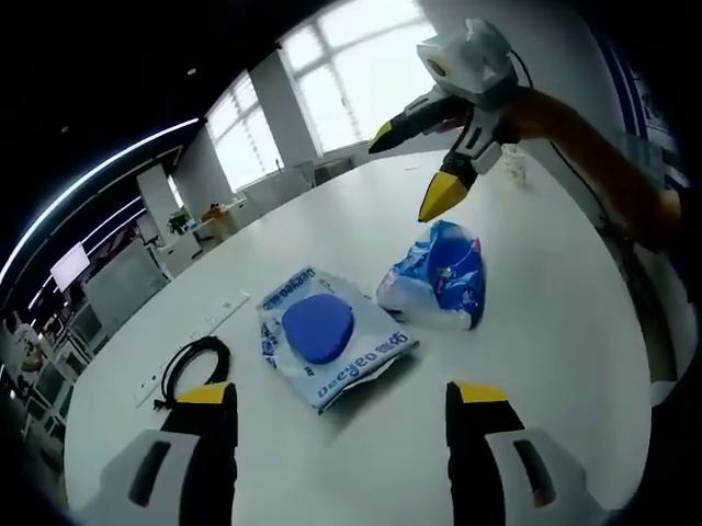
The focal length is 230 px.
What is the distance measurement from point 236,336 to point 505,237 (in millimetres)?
428

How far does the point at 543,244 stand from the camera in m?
0.24

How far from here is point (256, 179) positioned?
3.42m

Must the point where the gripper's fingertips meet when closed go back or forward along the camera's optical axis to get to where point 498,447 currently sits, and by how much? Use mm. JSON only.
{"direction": "back", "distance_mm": 77}

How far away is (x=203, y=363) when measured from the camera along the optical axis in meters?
0.27

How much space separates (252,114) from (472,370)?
12.413ft

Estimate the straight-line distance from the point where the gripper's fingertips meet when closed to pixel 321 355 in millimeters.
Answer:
92

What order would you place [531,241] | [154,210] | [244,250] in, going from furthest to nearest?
1. [154,210]
2. [244,250]
3. [531,241]

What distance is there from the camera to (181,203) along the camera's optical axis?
16.088 feet

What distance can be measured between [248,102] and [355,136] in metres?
1.96

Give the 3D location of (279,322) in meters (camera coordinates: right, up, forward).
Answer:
(-0.085, -0.055, 0.282)

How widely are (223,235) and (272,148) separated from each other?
59.60 inches

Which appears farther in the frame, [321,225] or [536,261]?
[321,225]

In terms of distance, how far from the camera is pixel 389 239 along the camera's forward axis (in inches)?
15.62

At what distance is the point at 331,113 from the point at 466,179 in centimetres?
257.3

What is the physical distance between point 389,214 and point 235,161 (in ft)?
13.41

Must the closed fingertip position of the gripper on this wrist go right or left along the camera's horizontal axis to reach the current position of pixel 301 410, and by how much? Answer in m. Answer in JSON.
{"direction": "left", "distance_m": 0.037}

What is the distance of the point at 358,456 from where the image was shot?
0.13m

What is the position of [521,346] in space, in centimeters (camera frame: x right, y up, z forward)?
(15.4, -6.0, 15.4)

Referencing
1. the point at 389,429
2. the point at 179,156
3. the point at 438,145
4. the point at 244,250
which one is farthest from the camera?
the point at 179,156

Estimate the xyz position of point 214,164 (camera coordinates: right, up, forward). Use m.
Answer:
(-2.647, 2.297, 3.717)

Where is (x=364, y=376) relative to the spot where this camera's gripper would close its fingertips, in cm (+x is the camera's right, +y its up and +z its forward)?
(1.7, -2.7, 4.8)

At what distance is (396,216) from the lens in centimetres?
47.8

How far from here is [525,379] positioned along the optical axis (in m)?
0.13

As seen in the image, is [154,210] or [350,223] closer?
[350,223]

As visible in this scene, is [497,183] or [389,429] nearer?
[389,429]

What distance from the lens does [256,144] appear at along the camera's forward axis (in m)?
2.93
